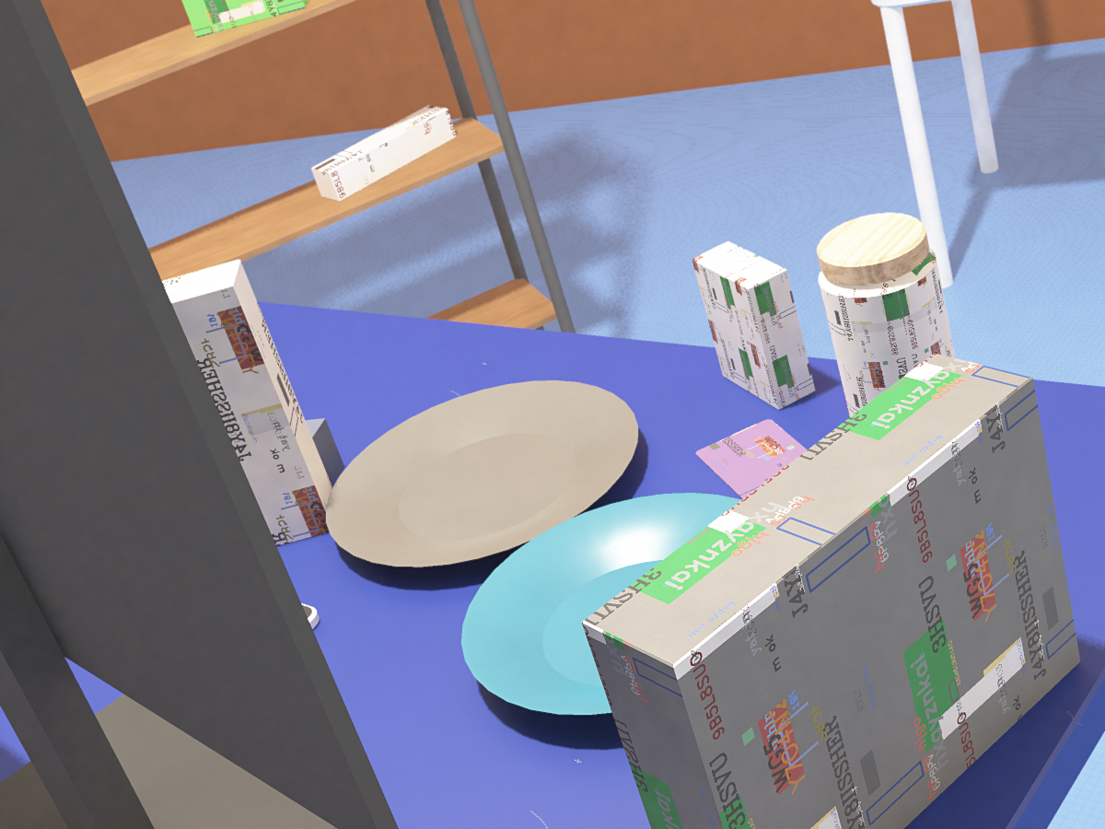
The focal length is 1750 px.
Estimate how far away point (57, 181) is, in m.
0.543
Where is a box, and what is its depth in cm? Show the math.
Position in the image: (850, 619)
Edges: (641, 802), (1051, 490)
Apparent size = √((1051 - 641)² + (802 - 490)²) = 515 px
Physical size ≈ 23.3 cm
Distance from the camera = focal length · physical size / apparent size = 1750 · 23.3 / 515 = 79.2 cm
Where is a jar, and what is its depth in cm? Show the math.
Position in the image: (881, 302)
Edges: (829, 323), (943, 297)
Apparent size = √((943 - 829)² + (323 - 297)²) = 117 px
Physical size ≈ 6.5 cm
Distance from the camera = focal length · physical size / apparent size = 1750 · 6.5 / 117 = 97.2 cm
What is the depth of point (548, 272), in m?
2.227
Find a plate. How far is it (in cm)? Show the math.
Position in the image: (482, 473)
Edges: (327, 525), (636, 422)
Apparent size = √((636 - 327)² + (525 - 422)²) = 326 px
Physical size ≈ 20.8 cm
Distance from the camera = focal length · physical size / apparent size = 1750 · 20.8 / 326 = 111.7 cm
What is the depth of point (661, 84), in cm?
357.5
